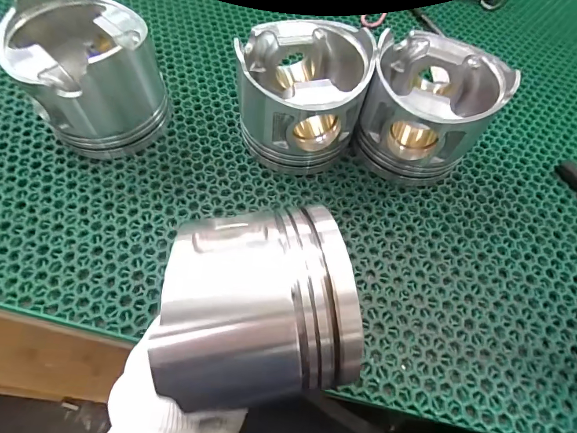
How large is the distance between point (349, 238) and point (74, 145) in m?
0.274

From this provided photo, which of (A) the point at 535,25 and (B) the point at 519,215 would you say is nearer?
(B) the point at 519,215

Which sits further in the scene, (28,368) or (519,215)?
(28,368)

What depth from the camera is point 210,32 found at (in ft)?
1.384

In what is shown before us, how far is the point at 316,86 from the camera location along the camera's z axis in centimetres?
27.0

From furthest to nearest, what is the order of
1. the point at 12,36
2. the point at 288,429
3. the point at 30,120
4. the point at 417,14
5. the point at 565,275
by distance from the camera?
the point at 417,14, the point at 288,429, the point at 30,120, the point at 565,275, the point at 12,36

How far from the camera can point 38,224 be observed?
0.290m

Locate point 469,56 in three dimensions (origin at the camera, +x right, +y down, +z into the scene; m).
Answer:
(0.158, -0.139, 0.296)

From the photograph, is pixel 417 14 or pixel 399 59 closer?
pixel 399 59

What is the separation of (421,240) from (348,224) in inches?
2.67

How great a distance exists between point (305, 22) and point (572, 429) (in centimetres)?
37.5

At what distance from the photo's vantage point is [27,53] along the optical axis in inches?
10.38

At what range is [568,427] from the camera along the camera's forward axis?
0.793 ft

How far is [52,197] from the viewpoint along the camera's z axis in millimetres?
302

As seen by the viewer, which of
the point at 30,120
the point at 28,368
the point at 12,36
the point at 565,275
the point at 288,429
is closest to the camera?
the point at 12,36

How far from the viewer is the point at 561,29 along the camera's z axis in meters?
0.473

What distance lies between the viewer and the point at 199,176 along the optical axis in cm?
32.2

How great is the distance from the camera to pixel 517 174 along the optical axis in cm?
34.8

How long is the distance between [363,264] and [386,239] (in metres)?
0.033

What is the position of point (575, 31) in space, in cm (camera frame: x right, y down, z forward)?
(40.0, -25.8, 47.2)

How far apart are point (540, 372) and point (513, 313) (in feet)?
0.148

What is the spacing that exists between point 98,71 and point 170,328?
223 mm

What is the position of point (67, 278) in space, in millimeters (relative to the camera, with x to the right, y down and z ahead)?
(-176, 50, 270)
